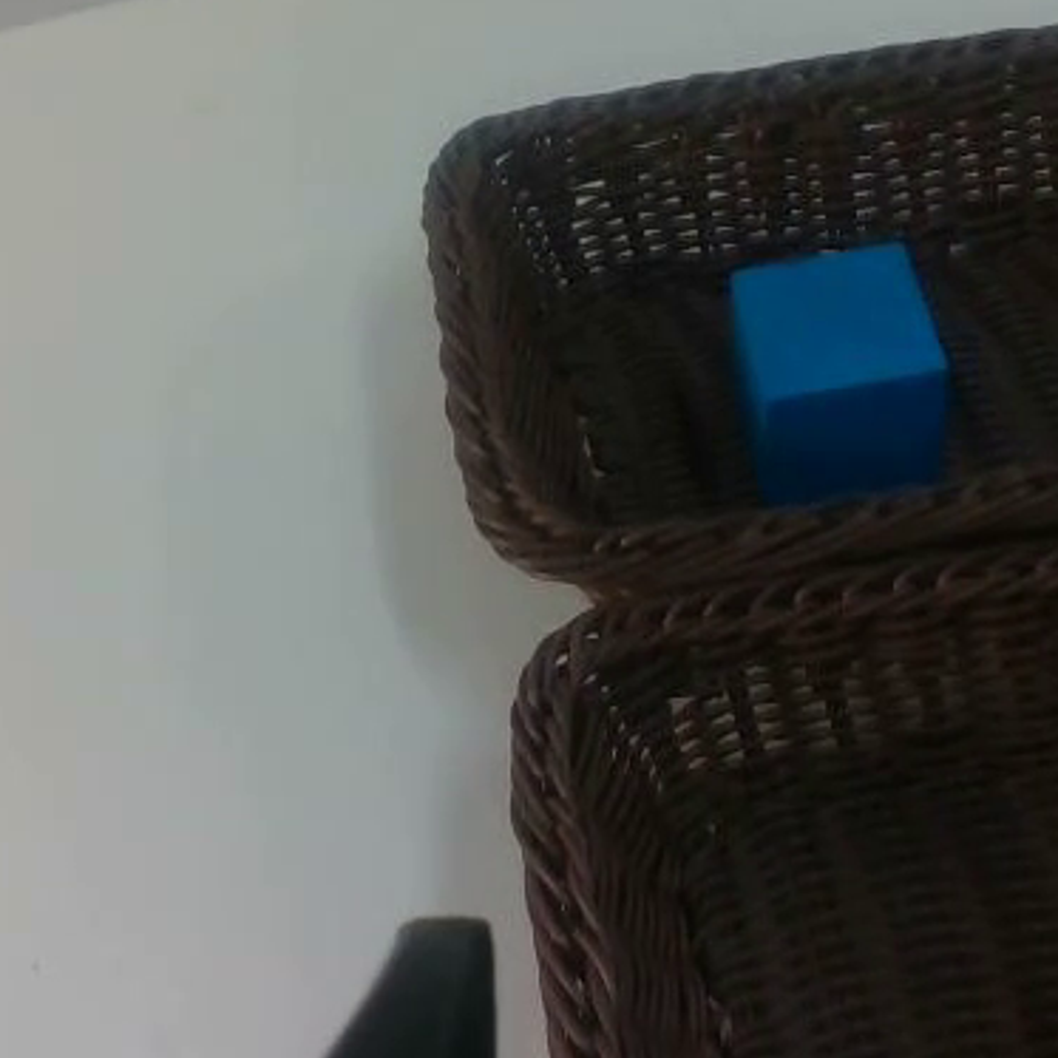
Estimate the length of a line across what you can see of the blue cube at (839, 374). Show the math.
Physical size ≈ 5.3 cm
Edge pixels: (744, 390), (946, 357)
Apparent size = √((946 − 744)² + (390 − 357)²) = 205 px
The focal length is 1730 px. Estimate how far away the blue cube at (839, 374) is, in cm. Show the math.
Distance from the camera = focal length × physical size ÷ apparent size = 1730 × 5.3 ÷ 205 = 44.7 cm
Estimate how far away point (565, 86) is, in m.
0.66
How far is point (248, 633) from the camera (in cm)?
49.8
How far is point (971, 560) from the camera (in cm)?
42.2
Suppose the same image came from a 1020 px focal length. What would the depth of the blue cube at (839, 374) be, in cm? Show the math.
Distance from the camera = focal length × physical size ÷ apparent size = 1020 × 5.3 ÷ 205 = 26.4 cm
